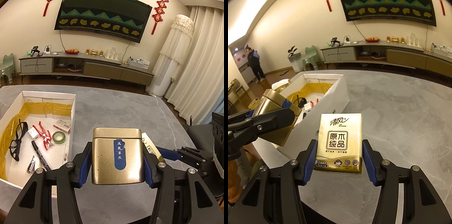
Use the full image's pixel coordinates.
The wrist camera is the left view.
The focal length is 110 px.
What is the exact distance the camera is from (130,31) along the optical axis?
4.392ft

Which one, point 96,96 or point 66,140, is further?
point 96,96

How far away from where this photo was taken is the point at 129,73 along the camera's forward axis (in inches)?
62.50

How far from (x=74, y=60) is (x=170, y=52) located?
162.3 centimetres

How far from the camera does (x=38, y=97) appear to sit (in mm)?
307

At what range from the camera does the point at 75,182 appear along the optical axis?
2.37 inches

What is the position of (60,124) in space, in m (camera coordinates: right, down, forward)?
(-0.189, 0.044, 0.358)

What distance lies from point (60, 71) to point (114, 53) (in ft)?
2.930

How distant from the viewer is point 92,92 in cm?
60.8

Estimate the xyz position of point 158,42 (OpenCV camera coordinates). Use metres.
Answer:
(0.887, -1.372, 1.579)

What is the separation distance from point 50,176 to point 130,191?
27.9cm

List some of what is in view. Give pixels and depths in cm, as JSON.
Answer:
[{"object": "red clip", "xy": [44, 135], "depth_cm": 29.9}, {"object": "TV cabinet", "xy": [88, 67], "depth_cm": 141.2}, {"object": "marker", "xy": [40, 157], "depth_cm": 24.1}, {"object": "small carton", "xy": [62, 124], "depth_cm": 35.9}, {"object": "gold tea tin", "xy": [117, 155], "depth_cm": 8.2}, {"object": "green tape roll", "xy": [59, 137], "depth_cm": 32.5}]

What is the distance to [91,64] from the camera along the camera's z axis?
138.6 cm

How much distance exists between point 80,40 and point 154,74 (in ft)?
4.614

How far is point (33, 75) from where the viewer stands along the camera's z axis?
4.935ft

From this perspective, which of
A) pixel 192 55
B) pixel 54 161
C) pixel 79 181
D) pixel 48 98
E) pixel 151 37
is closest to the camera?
pixel 79 181

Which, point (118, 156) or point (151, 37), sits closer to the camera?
point (118, 156)

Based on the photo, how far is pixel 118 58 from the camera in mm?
1669
